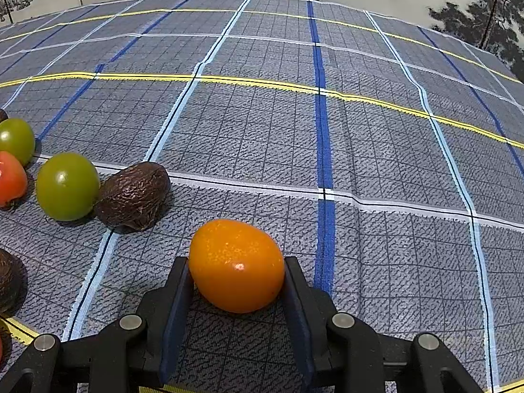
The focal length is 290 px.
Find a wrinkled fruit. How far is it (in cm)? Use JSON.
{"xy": [131, 200], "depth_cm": 12.6}
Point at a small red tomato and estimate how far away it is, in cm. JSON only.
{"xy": [4, 178], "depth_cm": 13.7}
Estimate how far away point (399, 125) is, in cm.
19.7
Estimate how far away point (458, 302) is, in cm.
11.0
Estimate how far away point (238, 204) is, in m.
0.153
